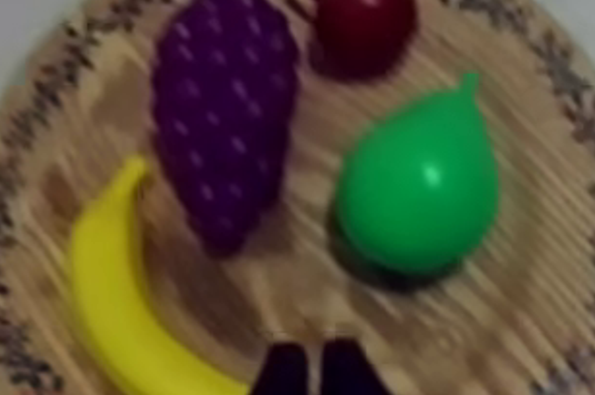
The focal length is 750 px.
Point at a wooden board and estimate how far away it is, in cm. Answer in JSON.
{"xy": [590, 148], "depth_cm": 34.5}
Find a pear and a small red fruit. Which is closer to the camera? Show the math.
Pear: at (419, 186), depth ≈ 28.8 cm
Small red fruit: at (365, 18), depth ≈ 33.5 cm
Depths: 28.8 < 33.5
Closer: pear
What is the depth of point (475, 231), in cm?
29.8
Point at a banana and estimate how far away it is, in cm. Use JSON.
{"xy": [130, 312], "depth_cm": 30.1}
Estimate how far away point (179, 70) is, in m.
0.325
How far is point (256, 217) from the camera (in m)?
0.335
